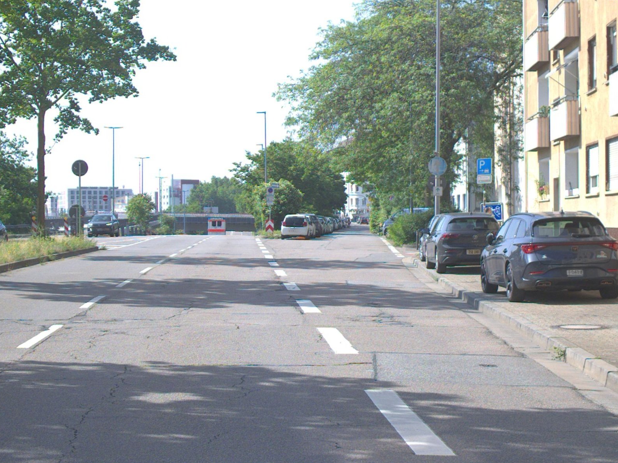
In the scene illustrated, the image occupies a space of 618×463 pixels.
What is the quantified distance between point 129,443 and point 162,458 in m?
0.58

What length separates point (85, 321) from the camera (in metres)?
17.9

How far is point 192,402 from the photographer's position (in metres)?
10.6

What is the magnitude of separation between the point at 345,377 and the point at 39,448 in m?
4.37

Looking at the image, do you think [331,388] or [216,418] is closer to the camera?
[216,418]

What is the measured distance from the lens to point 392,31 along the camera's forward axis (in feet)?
199

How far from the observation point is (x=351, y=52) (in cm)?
6542

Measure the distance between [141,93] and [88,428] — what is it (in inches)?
1481

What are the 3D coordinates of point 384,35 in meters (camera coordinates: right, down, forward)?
(3.40, -8.77, 60.36)

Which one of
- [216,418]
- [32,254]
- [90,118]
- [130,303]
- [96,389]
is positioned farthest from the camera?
[90,118]

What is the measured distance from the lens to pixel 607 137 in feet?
117

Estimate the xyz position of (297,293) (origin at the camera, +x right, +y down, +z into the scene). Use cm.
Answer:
(-21, 115, 2490)

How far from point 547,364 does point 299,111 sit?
169 ft

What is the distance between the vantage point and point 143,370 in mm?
12545

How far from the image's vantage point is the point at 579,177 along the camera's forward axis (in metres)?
40.6

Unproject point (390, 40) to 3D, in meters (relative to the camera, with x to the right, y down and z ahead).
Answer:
(3.83, -8.89, 62.64)

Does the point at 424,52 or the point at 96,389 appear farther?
the point at 424,52

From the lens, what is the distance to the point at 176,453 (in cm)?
844

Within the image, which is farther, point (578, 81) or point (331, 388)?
point (578, 81)

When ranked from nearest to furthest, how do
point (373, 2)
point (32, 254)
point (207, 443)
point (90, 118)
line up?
1. point (207, 443)
2. point (32, 254)
3. point (90, 118)
4. point (373, 2)

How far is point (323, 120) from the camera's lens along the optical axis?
62869 mm

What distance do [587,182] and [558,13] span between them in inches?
328

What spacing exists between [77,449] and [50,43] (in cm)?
3589
